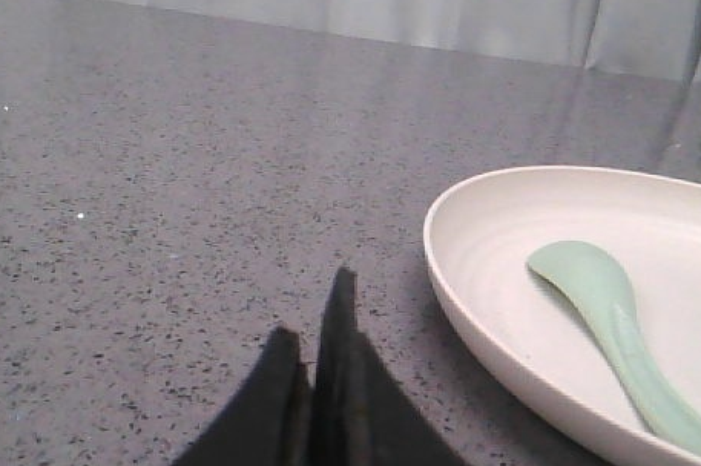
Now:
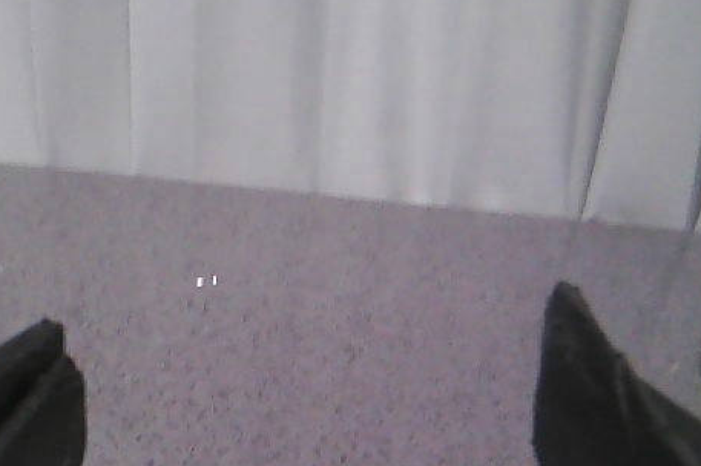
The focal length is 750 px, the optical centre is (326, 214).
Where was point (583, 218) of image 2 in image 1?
[586, 66]
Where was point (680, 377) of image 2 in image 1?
[684, 151]
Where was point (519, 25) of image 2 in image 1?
out of view
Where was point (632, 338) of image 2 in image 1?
[637, 129]
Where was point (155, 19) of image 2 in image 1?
out of view
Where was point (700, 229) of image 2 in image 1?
[698, 80]
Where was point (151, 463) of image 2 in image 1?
[174, 150]
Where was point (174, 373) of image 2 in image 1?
[193, 108]
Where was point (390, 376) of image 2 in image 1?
[404, 128]
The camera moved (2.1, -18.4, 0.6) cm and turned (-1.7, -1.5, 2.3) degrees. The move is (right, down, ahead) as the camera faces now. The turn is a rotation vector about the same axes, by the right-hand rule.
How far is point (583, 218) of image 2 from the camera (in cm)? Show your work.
In image 1: (586, 66)
Lens distortion: small
Corrected for the turn = (586, 66) rotated by (1.7, 1.5, -2.3) degrees = (603, 30)
Parallax in y = 30 - 218 = -188 px
Pixels from centre = 30 - 214 = -184 px
Depth = (focal length * move down - pixels from centre * move ahead) / parallax = (750 * (-18.4) - (-184) * 0.6) / (-188) = (-13800 - (-110.4)) / (-188) = -13689.6 / (-188) = 72.8 cm
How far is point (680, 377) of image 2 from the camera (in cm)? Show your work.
In image 1: (684, 151)
Lens distortion: small
Corrected for the turn = (684, 151) rotated by (1.7, 1.5, -2.3) degrees = (706, 113)
Parallax in y = 113 - 377 = -264 px
Pixels from centre = 113 - 214 = -101 px
Depth = (focal length * move down - pixels from centre * move ahead) / parallax = (750 * (-18.4) - (-101) * 0.6) / (-264) = (-13800 - (-60.6)) / (-264) = -13739.4 / (-264) = 52.0 cm
